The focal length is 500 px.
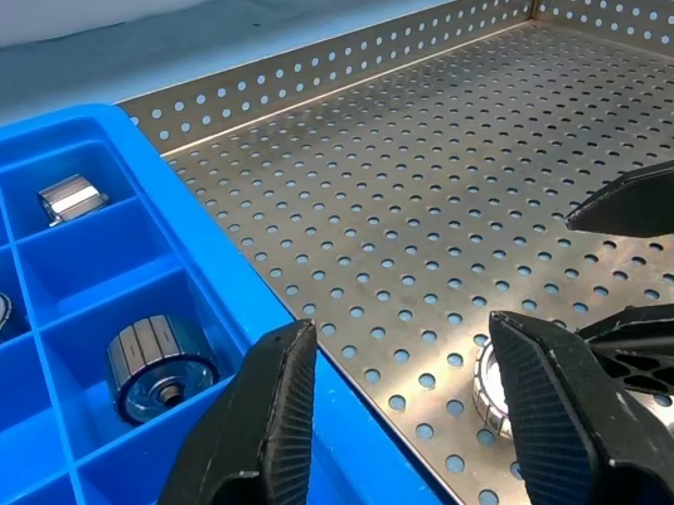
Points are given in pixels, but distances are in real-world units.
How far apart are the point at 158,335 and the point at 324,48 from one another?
0.924 feet

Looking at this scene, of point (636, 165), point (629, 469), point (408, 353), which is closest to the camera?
point (629, 469)

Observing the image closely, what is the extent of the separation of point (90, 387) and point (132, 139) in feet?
0.360

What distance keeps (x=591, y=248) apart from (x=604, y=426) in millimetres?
203

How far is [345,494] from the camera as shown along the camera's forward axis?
11.4 centimetres

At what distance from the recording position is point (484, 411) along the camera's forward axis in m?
0.175

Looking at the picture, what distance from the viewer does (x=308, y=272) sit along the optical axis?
245 millimetres

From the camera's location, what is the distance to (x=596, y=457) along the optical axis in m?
0.061

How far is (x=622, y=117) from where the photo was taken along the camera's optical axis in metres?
0.343

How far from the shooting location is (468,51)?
43.6 centimetres

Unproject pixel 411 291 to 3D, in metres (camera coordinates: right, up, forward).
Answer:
(0.035, -0.018, 0.230)

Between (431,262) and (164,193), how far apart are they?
12.8 centimetres

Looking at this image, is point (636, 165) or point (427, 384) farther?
point (636, 165)

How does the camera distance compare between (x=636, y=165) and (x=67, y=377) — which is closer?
(x=67, y=377)

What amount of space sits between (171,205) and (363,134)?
0.182m

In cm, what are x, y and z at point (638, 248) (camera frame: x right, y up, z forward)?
(15.1, 0.2, 23.9)

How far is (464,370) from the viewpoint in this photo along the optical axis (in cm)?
19.5

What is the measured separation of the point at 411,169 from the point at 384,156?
0.023 metres

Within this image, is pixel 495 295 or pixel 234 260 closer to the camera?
pixel 234 260

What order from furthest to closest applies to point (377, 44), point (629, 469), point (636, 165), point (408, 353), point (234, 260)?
point (377, 44), point (636, 165), point (408, 353), point (234, 260), point (629, 469)

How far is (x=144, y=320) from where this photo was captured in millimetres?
172

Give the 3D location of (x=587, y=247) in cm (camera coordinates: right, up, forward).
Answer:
(12.7, 0.3, 24.3)

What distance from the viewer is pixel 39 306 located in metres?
0.185
